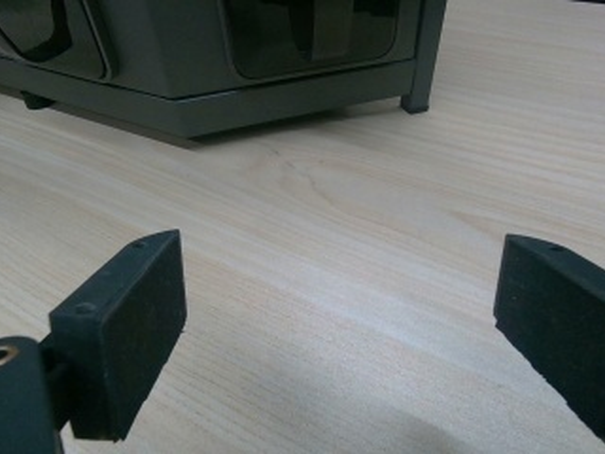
Query: How far apart are point (312,426) and point (422,294) in real space, point to point? Reply in plain English.
Result: Straight-line distance, point (312,426) to point (422,294): 5.9 cm.
Query: Checking: how far is point (10,252) from my camera right now? Reply in plain English.
Result: Point (10,252) is at a depth of 16.8 cm.
Query: From the camera's point of view, how much farther is point (14,171) than point (312,426)? Reply in plain English.
Result: Point (14,171) is more remote from the camera than point (312,426) by 9.8 cm.
Query: farther from camera: point (456,192) or point (422,294)? Reply in plain English.
Result: Of point (456,192) and point (422,294), the camera is farther from point (456,192).
Query: How far is point (246,19) from where the picture was taken? Reply in plain English.
Result: From where the picture was taken, point (246,19) is about 17.3 cm away.
Query: At what distance from the camera does point (188,129) appear? Reply in plain English.
Result: The photo places point (188,129) at a depth of 20.0 cm.
